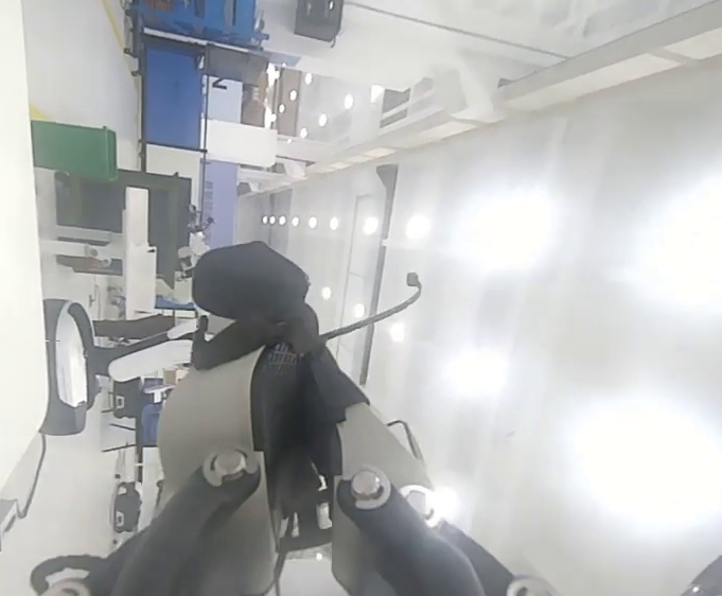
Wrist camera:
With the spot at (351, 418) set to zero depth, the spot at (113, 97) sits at 446 centimeters.
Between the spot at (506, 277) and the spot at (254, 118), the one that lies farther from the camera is the spot at (254, 118).
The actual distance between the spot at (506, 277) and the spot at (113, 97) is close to 417 centimeters.
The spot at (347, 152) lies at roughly 654 centimeters from the camera.
